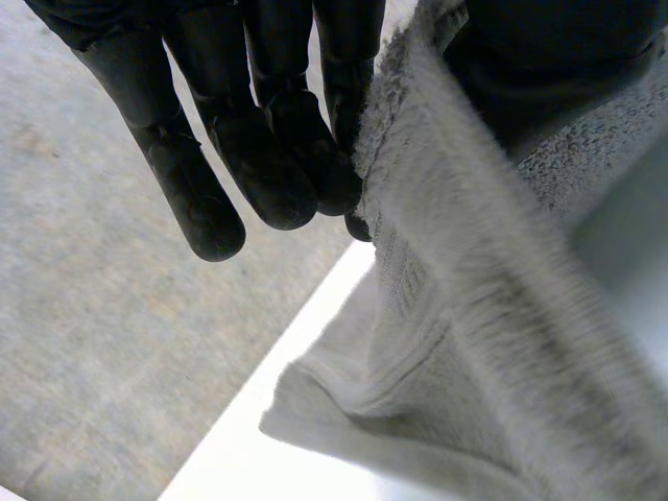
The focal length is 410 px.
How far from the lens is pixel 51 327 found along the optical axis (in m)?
0.493

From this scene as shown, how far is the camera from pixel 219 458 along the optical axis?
0.450m

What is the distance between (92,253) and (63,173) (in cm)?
10.5

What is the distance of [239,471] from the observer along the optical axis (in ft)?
1.276

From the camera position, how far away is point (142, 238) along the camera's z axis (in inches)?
21.13

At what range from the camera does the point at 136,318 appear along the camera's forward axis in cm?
52.7

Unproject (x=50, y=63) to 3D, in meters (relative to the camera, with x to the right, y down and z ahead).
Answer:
(-0.359, -0.241, 0.513)

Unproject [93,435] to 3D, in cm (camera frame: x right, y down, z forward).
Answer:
(-29.8, 22.5, 50.0)

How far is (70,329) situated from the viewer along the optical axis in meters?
0.500

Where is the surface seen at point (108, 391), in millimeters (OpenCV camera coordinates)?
(-285, 173, 510)

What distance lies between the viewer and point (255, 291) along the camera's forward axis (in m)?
0.584

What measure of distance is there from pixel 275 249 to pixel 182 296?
143mm

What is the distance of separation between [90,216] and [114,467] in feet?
1.036

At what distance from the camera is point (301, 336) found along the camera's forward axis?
0.525 m

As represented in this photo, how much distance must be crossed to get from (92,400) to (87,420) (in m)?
0.024

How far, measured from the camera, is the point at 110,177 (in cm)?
52.8

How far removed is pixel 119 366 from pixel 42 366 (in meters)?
0.084

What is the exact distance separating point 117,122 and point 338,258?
1.171 feet
